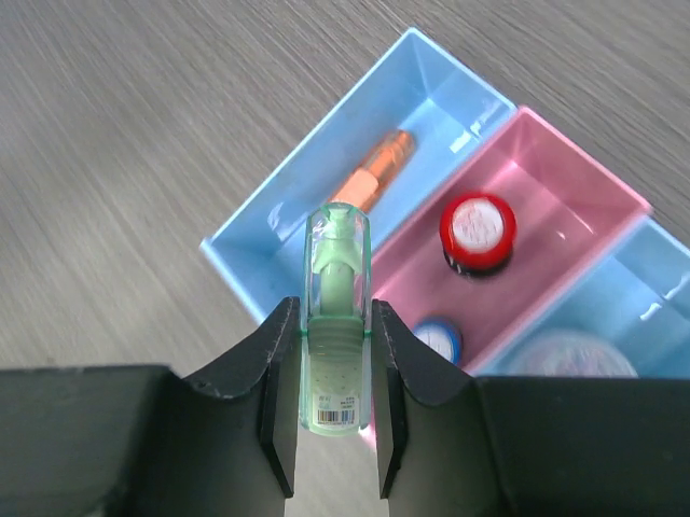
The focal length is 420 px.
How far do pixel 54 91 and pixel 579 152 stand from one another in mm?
434

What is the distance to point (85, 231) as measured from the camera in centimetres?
35.8

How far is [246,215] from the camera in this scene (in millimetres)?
246

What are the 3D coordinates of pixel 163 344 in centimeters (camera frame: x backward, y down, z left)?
(-32.7, 6.7, 14.3)

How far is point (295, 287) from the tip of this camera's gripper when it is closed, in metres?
0.152

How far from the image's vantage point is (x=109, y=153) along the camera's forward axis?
0.359 meters

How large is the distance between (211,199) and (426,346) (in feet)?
0.877

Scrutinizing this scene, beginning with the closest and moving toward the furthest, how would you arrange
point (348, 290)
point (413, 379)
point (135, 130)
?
point (413, 379) → point (348, 290) → point (135, 130)

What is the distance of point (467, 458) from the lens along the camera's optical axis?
44 millimetres

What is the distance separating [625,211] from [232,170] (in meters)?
0.258

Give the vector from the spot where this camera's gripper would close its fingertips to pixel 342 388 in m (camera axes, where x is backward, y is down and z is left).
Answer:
(-0.001, 0.028, -0.001)

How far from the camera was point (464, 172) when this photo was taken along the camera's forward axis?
0.208 meters

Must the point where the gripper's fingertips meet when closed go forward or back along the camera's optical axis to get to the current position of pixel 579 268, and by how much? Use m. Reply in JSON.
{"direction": "forward", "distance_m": 0.039}

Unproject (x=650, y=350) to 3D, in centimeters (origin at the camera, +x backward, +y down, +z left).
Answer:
(-23.7, 5.3, -17.3)

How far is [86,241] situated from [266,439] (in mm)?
356

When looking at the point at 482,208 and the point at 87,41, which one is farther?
the point at 87,41

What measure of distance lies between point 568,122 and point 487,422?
27.8 cm

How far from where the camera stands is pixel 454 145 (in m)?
0.278

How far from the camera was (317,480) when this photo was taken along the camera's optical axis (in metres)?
0.284

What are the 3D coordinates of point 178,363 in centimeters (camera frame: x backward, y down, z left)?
(-32.2, 8.1, 12.9)

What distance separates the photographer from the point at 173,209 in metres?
0.336

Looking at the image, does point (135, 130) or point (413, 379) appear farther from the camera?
point (135, 130)

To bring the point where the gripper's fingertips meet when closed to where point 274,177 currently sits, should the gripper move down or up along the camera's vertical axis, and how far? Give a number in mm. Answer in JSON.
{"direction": "up", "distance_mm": 63}

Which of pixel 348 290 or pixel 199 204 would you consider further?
pixel 199 204

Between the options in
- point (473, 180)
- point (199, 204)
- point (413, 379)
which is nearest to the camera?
point (413, 379)

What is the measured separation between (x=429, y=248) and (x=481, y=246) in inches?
3.21

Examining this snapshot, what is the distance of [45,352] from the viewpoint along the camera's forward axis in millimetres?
358
